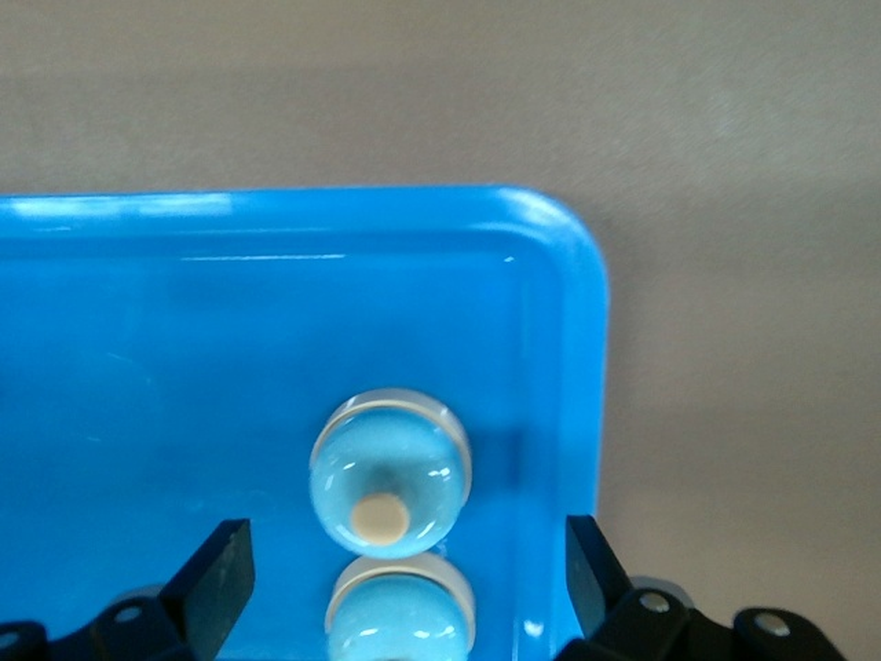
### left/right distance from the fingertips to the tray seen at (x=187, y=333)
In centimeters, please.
9.1 left

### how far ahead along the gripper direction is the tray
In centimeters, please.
5.6

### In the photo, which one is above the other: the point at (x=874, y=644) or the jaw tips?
the jaw tips

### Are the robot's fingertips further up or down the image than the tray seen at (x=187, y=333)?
down

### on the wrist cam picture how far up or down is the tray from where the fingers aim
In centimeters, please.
5.3 up

